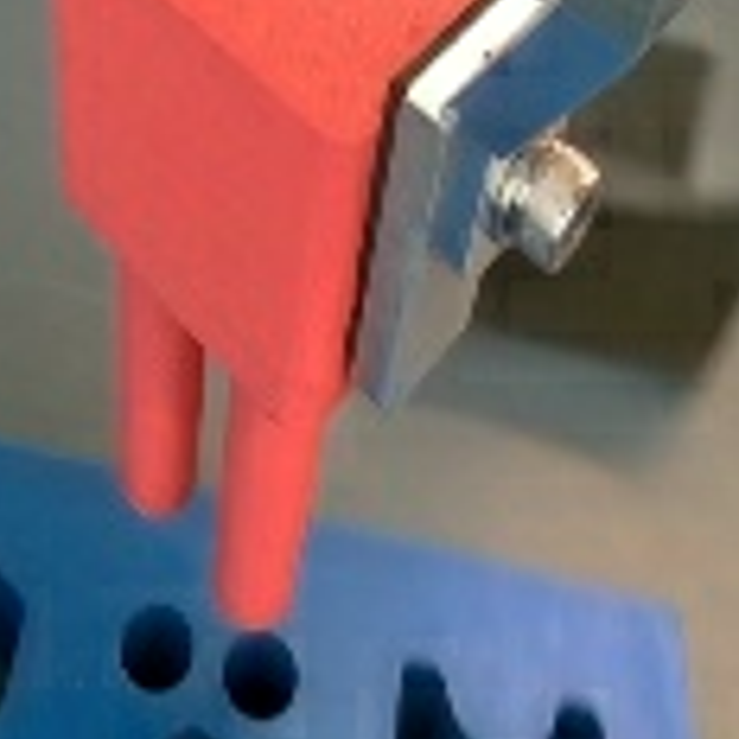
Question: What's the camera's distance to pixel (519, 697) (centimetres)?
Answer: About 25.9 cm from the camera.

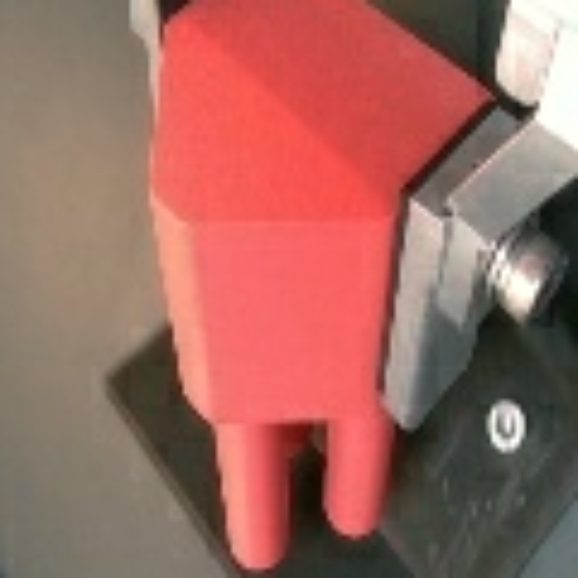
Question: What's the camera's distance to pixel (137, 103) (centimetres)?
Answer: About 27.6 cm from the camera.

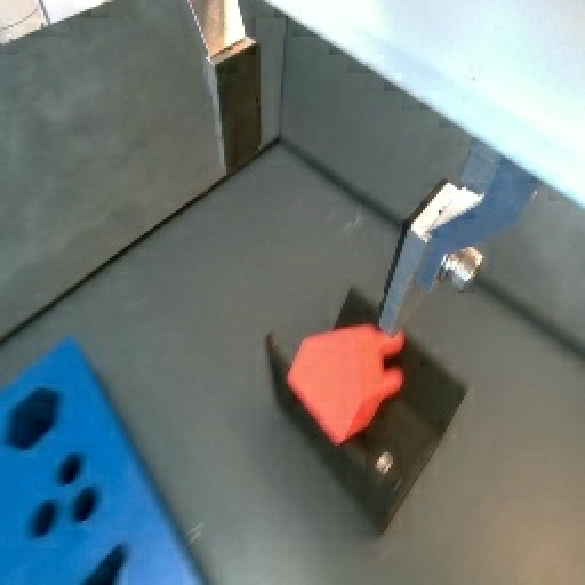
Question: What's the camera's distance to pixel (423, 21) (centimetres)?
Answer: About 6.9 cm from the camera.

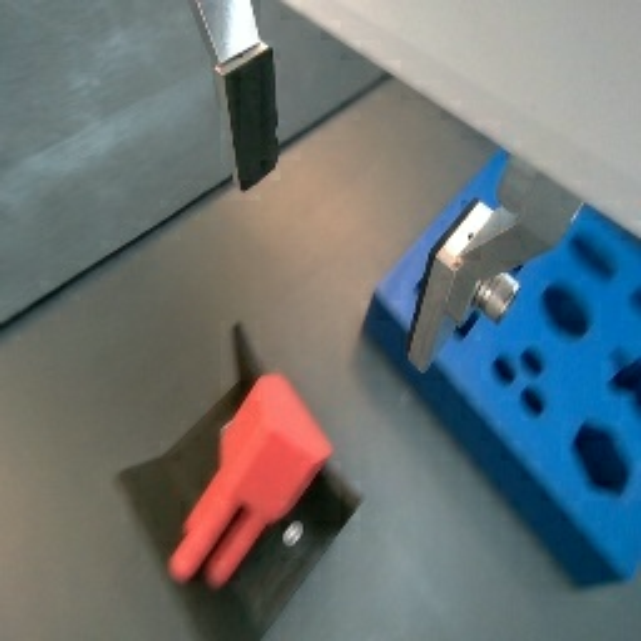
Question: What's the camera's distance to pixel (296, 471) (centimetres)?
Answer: About 22.3 cm from the camera.

